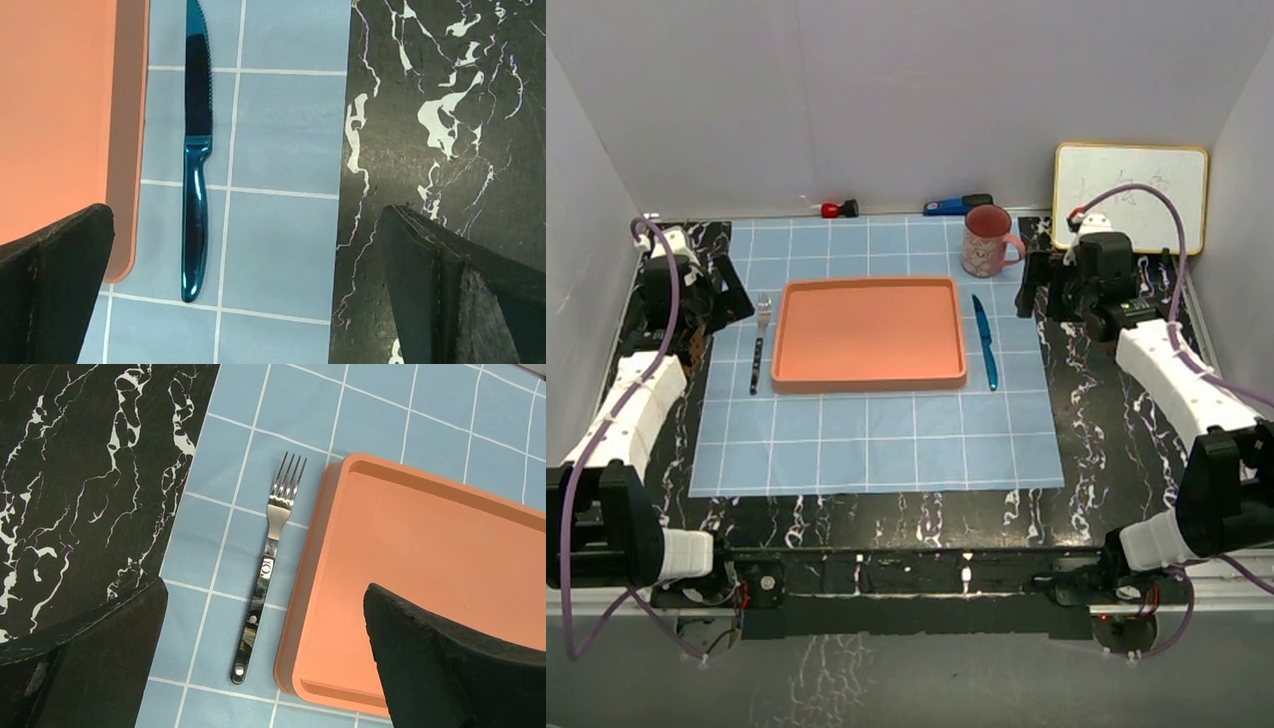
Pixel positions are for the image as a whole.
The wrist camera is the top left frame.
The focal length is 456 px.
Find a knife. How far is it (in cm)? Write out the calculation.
Pixel: (198, 170)
Edges: (194, 300), (200, 6)
Span in the image = sqrt((200 - 194)^2 + (300 - 6)^2) = 294 px
Actual span: about 20.4 cm
Depth = focal length * actual span / span in the image = 456 * 20.4 / 294 = 31.6 cm
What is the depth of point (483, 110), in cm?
28.5
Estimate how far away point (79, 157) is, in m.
0.321
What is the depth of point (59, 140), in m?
0.324
